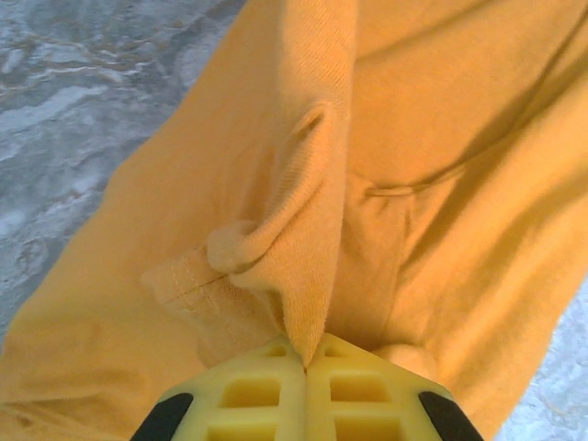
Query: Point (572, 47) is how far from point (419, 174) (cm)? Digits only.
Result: 10.2
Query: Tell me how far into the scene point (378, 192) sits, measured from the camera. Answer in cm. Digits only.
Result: 18.8
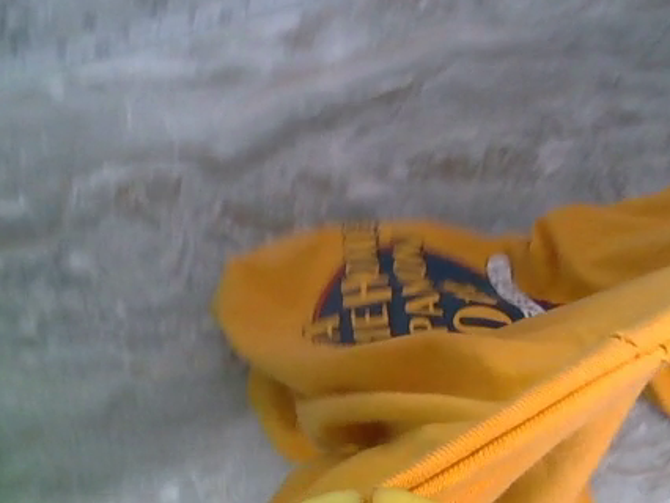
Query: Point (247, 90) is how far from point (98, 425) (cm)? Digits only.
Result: 29.3
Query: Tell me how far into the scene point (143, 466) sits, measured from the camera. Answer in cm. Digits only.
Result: 36.5
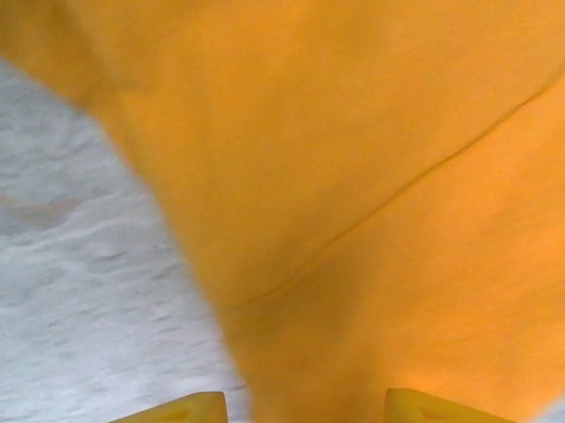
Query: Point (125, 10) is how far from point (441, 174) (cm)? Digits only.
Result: 7.8
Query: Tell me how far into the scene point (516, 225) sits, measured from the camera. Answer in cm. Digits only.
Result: 11.4
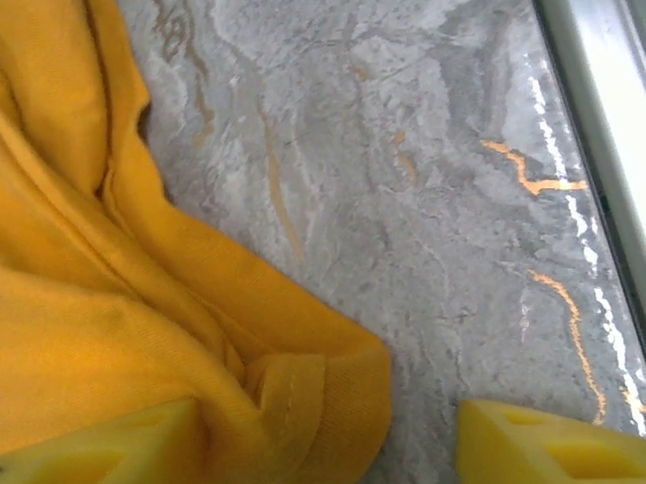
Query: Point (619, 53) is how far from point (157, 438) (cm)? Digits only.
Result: 11.3
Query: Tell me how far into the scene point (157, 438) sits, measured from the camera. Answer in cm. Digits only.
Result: 7.2
